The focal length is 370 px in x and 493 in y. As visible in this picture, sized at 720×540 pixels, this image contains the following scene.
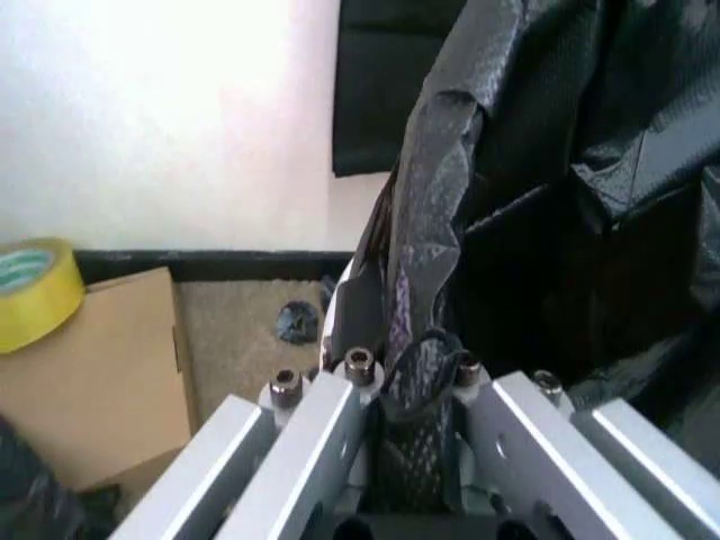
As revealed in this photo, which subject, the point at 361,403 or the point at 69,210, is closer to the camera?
the point at 361,403

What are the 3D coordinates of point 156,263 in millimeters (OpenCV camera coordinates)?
(-277, -11, 496)

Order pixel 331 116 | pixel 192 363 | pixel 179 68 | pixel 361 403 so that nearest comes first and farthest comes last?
pixel 361 403, pixel 179 68, pixel 331 116, pixel 192 363

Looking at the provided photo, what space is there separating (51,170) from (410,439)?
0.469 m

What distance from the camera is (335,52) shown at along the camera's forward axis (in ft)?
1.083

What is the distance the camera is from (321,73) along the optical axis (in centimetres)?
35.8

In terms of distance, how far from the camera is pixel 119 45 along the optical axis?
1.037ft

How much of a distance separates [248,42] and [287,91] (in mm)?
51

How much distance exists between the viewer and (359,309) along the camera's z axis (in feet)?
0.386

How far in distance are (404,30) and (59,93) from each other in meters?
0.324

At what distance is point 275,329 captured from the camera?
53.6 centimetres

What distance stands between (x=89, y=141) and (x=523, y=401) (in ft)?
1.463

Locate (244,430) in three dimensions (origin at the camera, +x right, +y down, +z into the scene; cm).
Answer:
(-2.4, 2.5, 7.6)

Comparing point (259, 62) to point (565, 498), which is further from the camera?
point (259, 62)

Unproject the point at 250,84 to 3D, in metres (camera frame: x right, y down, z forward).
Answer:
(-0.107, -0.140, 0.356)

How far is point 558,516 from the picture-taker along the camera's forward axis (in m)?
0.064

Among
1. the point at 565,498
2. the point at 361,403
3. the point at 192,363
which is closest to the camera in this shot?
the point at 565,498

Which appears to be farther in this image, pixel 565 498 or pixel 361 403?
pixel 361 403

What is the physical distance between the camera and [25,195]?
40.1cm

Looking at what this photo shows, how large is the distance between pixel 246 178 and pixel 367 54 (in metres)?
0.186

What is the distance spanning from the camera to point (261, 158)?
41.4 cm

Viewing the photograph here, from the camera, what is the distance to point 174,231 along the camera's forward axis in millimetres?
471

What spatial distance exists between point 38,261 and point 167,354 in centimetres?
16.7
